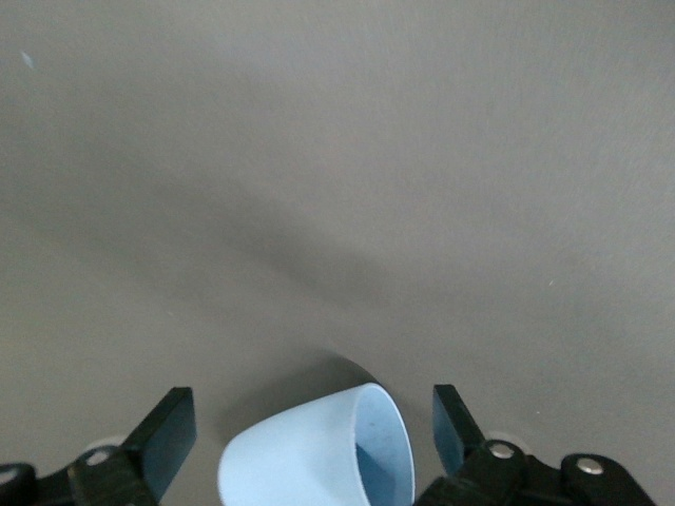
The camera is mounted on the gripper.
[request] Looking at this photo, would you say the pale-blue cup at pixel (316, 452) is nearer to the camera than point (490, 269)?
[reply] yes
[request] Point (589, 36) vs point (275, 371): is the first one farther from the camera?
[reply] no
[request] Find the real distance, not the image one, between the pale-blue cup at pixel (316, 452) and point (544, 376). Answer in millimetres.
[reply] ~139 mm
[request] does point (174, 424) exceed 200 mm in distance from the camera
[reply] no
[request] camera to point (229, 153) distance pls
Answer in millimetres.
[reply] ~235 mm
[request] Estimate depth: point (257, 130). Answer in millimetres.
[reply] ~227 mm
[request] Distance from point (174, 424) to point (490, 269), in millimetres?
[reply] ~171 mm
